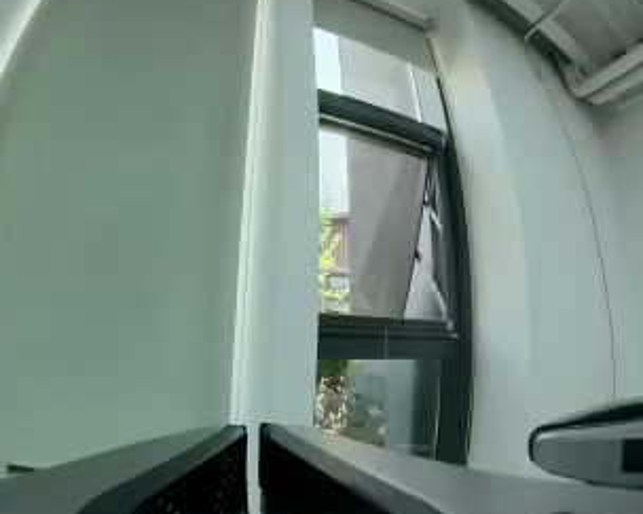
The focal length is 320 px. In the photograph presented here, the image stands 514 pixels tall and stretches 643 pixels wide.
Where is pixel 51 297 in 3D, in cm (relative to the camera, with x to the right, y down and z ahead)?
(-60.4, 8.8, 55.9)

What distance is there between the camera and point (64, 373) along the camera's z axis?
0.543 m

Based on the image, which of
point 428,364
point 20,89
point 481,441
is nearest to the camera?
point 20,89

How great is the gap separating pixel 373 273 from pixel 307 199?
0.671 metres

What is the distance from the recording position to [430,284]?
137.9cm

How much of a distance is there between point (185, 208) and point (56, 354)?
0.474 meters

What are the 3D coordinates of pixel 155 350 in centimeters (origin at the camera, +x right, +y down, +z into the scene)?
(-38.0, 21.8, 65.5)

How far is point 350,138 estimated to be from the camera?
129.6cm

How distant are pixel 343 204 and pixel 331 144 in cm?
25.0

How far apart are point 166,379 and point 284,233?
439 millimetres

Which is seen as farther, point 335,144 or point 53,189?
point 335,144

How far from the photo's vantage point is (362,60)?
133.7 centimetres

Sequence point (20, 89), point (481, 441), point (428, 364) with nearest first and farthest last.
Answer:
point (20, 89) → point (481, 441) → point (428, 364)

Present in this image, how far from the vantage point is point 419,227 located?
1452 millimetres

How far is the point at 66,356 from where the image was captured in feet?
1.814

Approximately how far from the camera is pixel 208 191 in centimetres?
78.7

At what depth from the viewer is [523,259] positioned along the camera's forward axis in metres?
1.084

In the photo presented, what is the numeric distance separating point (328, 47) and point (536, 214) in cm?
106.7

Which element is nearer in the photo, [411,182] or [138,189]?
[138,189]

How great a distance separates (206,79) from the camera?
84.5 cm

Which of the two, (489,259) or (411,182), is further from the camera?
(411,182)

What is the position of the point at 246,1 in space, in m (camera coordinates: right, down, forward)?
(-0.232, -0.946, 0.981)

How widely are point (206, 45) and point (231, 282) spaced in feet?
2.487
